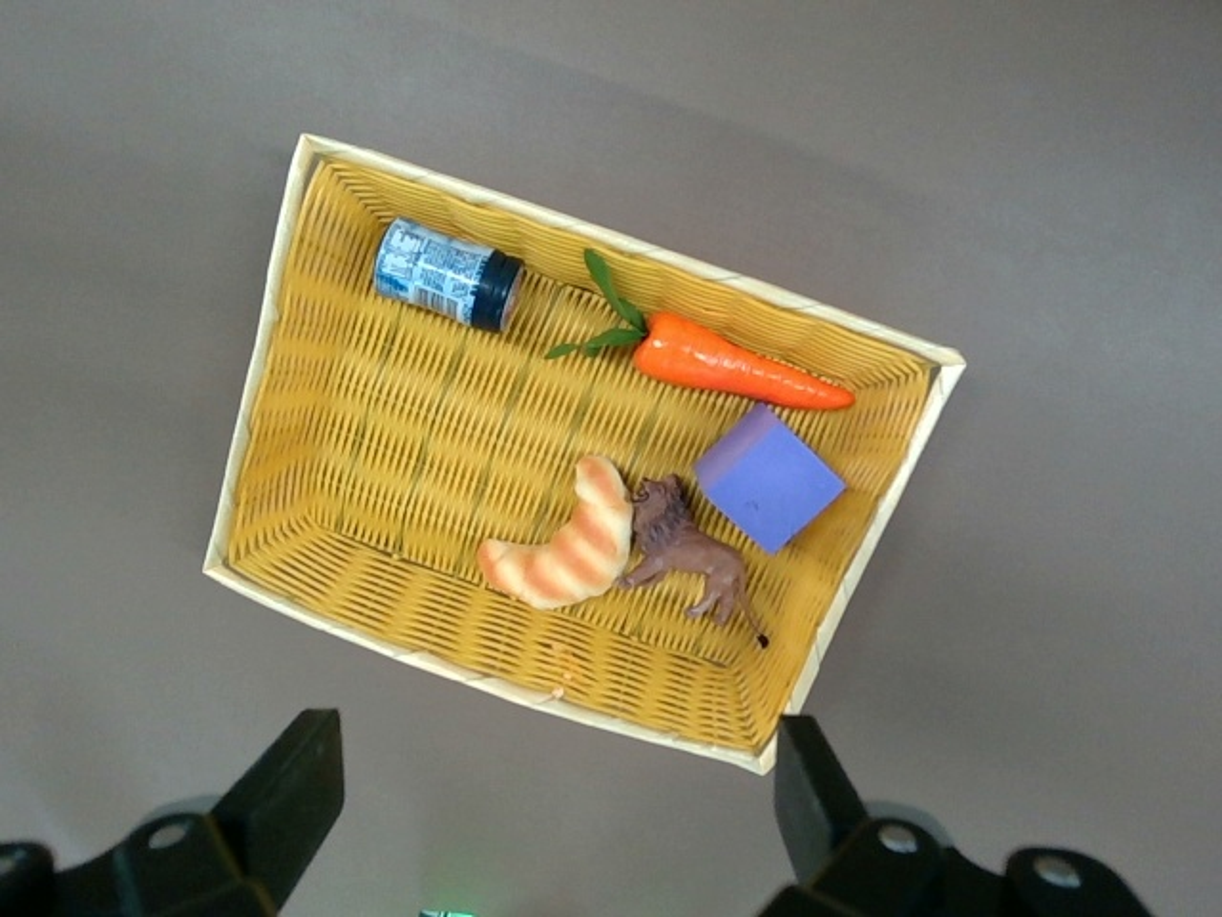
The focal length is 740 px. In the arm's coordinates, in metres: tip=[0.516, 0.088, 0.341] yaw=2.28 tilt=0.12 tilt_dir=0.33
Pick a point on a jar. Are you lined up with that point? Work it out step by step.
Jar: pixel (443, 274)
Going straight down, the gripper lands at: (617, 435)
Error right in the image ≈ -0.097 m
Error up in the image ≈ 0.105 m
Image right, in the arm's axes = (cos(yaw), sin(yaw)) = (cos(2.28), sin(2.28)) = (-0.651, 0.759)
Image up, in the arm's axes = (-sin(yaw), cos(yaw)) = (-0.759, -0.651)
Move = error right · image right + error up · image up = -0.097 · (-0.651, 0.759) + 0.105 · (-0.759, -0.651) = (-0.017, -0.142) m
Target = tip + move = (0.516, 0.088) + (-0.017, -0.142) = (0.499, -0.054) m
Length of the move = √((-0.017)² + (-0.142)²) = 0.143 m
Lined up (within 0.02 m)? 0.143 ≥ 0.02, so no
